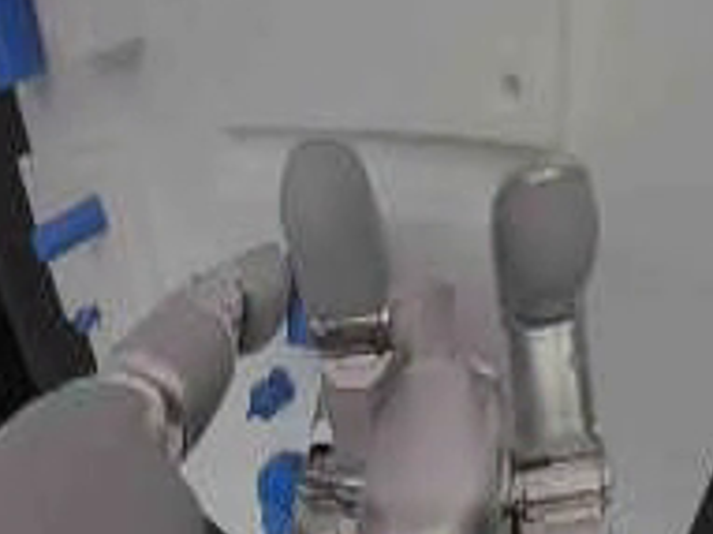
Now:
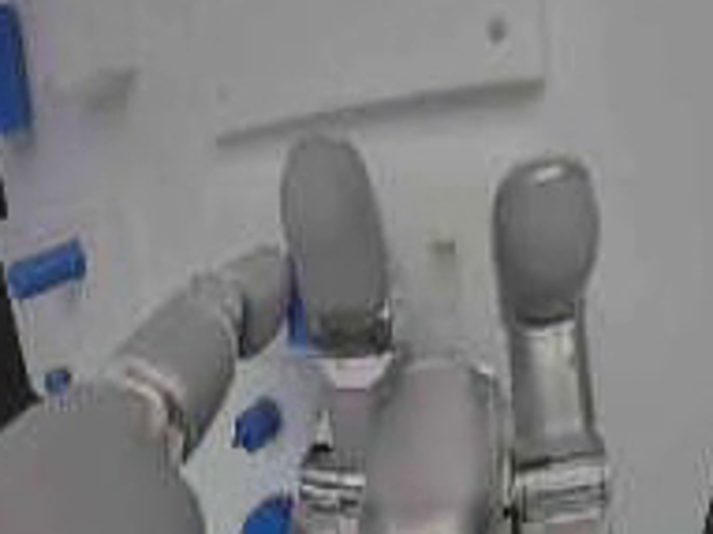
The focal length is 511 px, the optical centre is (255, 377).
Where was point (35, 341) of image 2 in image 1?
[67, 282]
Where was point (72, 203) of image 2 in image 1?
[92, 157]
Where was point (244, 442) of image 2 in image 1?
[259, 411]
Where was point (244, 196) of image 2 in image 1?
[255, 179]
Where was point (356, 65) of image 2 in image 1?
[362, 83]
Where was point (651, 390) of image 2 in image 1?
[637, 446]
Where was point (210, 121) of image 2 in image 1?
[219, 109]
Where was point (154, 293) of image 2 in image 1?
[174, 255]
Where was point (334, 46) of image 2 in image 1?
[340, 58]
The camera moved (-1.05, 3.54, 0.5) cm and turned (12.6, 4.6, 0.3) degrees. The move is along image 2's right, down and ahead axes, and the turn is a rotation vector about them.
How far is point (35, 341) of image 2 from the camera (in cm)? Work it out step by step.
Match in image 1: (67, 282)
Lens distortion: too large to triangulate
Estimated depth ≈ 30.6 cm
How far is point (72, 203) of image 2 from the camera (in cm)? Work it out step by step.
Match in image 1: (92, 157)
Lens distortion: too large to triangulate
Estimated depth ≈ 24.1 cm
